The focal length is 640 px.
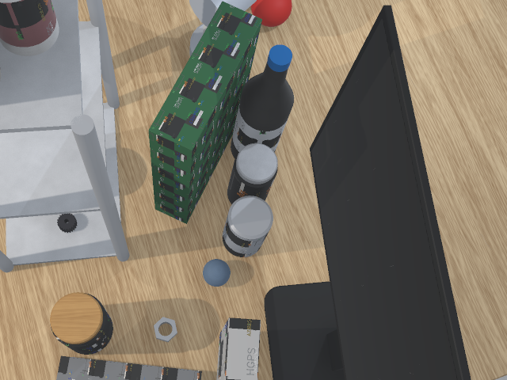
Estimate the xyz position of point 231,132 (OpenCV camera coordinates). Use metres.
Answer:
(-0.036, -0.096, 1.068)

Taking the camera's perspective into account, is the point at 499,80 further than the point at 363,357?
Yes

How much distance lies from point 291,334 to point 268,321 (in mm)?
40

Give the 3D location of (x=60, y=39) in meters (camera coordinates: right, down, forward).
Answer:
(-0.173, -0.135, 0.575)

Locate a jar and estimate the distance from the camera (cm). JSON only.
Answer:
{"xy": [253, 172], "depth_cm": 92.1}

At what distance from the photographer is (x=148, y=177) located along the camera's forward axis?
1054mm

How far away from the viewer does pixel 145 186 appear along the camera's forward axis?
104.8cm

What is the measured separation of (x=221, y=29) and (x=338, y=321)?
42.0 centimetres

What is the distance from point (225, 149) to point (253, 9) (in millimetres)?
261

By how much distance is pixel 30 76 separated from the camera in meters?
0.560

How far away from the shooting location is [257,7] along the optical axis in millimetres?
1128

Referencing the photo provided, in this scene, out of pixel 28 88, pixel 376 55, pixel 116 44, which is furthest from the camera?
pixel 116 44

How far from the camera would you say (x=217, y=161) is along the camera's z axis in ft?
3.456

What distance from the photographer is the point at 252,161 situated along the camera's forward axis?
3.042 ft

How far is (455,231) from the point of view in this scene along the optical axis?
1.087 m

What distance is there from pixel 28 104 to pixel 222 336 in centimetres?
49.0

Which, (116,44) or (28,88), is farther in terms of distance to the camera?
(116,44)

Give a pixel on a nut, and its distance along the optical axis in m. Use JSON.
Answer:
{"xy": [165, 321], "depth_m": 0.964}

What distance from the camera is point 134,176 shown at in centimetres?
105.1
